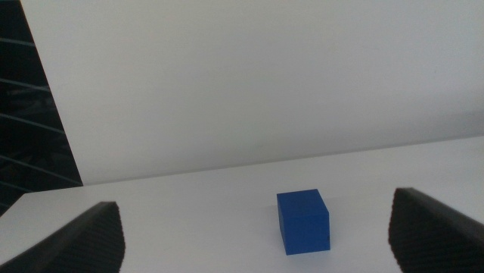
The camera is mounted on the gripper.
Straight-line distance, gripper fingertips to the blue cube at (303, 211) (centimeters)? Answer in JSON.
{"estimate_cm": 26.8}
